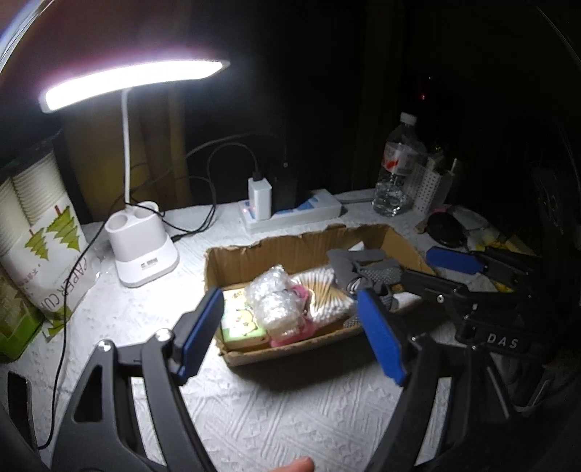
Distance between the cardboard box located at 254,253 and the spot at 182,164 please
I get 34.4 cm.
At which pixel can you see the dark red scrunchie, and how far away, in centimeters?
I can't tell, because I don't see any dark red scrunchie.
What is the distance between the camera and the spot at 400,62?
71.0 cm or so.
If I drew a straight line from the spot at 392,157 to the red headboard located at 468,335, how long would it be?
I don't see a red headboard.
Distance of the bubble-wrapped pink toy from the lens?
Roughly 19.1 cm from the viewpoint.
